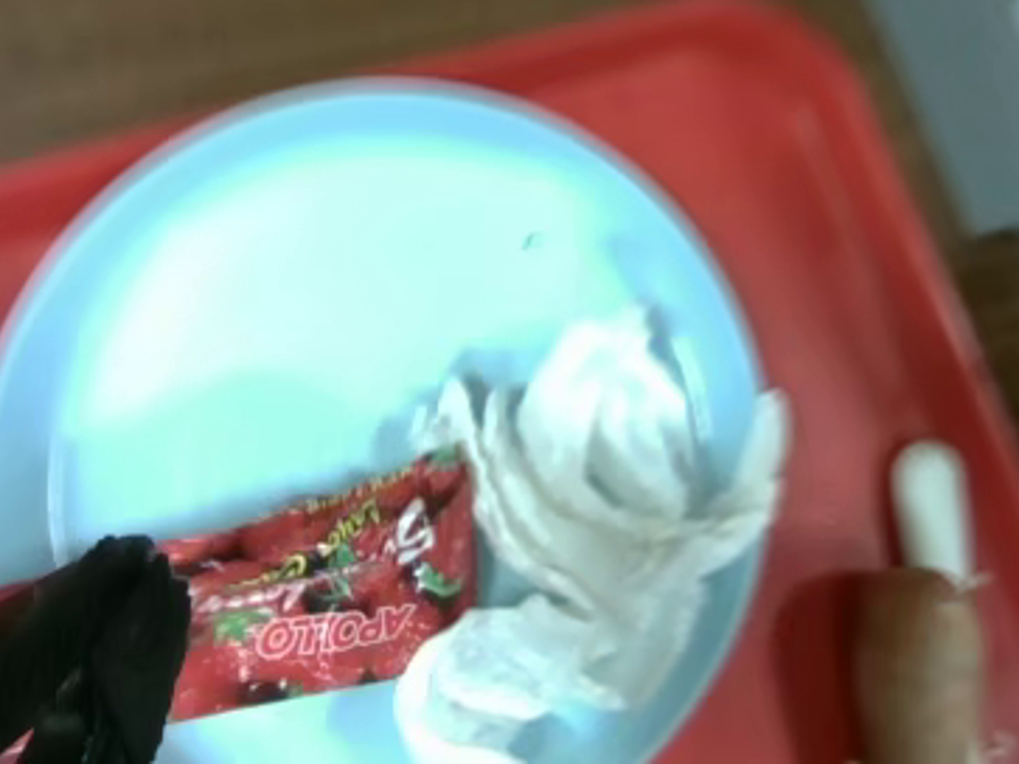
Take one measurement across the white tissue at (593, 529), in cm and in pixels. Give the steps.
Actual size: about 9.7 cm
Endpoints: (581, 703), (609, 322)
Apparent size = sqrt((609 - 581)^2 + (703 - 322)^2) = 382 px
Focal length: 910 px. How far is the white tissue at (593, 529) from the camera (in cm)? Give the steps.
Distance = focal length * actual size / apparent size = 910 * 9.7 / 382 = 23.1 cm
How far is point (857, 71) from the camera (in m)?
0.305
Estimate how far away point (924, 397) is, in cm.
28.4
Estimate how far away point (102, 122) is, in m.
0.228
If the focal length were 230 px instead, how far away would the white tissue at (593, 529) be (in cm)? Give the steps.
Distance = focal length * actual size / apparent size = 230 * 9.7 / 382 = 5.8 cm
